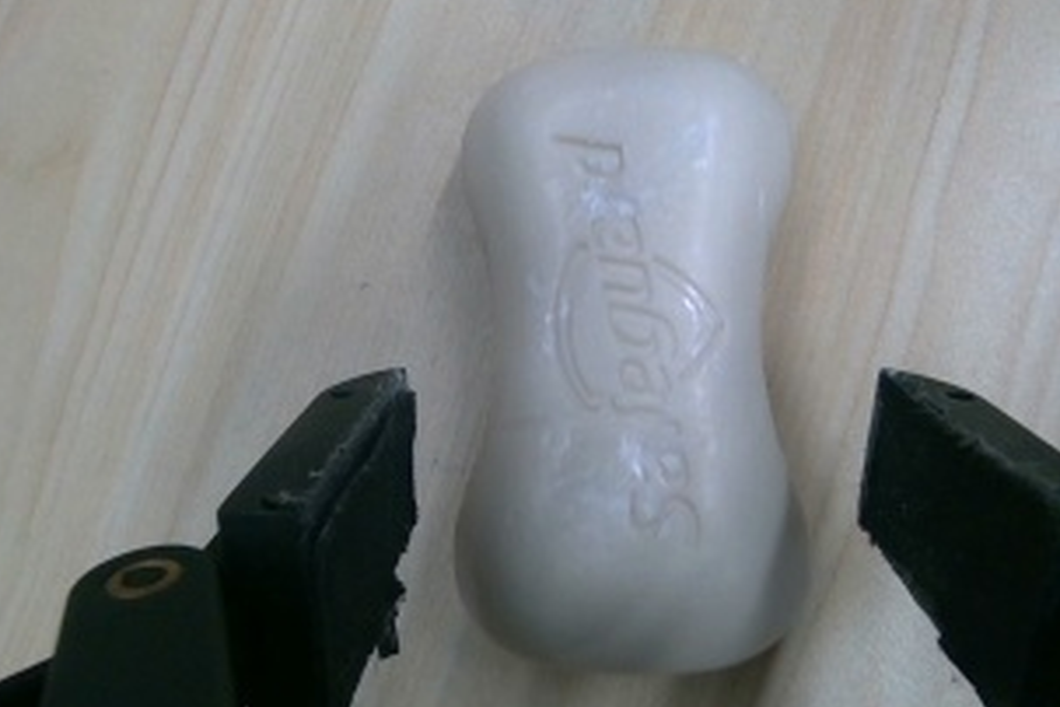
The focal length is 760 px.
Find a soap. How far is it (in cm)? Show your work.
Position in the image: (627, 358)
Edges: (629, 50), (629, 670)
Apparent size = 670 - 50 = 620 px
Actual size ≈ 8.9 cm
Depth = focal length × actual size / apparent size = 760 × 8.9 / 620 = 10.9 cm
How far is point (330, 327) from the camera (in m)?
0.14
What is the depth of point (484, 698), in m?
0.13
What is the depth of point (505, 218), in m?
0.11
